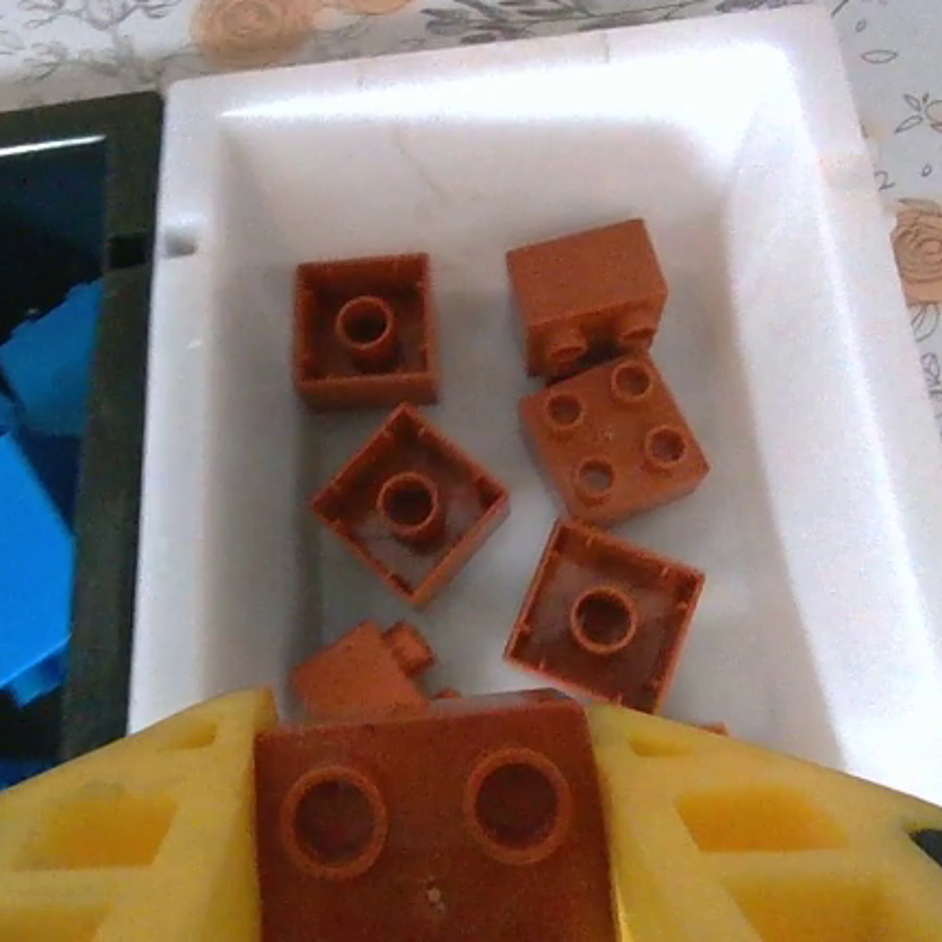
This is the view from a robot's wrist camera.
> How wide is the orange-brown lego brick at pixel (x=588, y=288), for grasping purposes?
3.2 cm
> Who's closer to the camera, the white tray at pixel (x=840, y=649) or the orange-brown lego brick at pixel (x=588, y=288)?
The white tray
